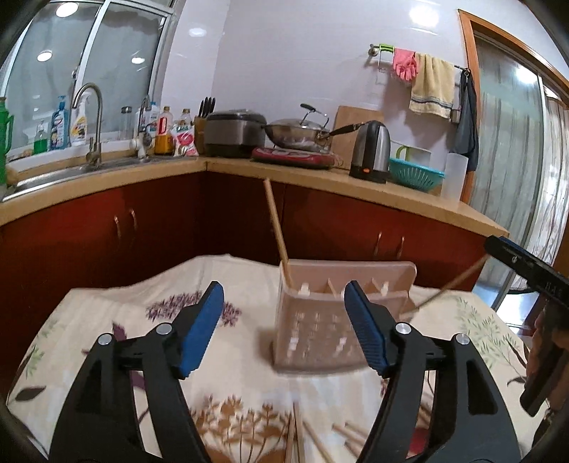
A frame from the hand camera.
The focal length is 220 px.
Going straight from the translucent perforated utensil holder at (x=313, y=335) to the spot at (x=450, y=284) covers 628 mm.
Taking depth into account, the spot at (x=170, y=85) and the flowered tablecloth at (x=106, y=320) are 1359 mm apart.
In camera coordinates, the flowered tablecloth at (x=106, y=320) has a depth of 251 mm.
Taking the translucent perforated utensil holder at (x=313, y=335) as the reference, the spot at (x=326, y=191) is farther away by 432 mm.
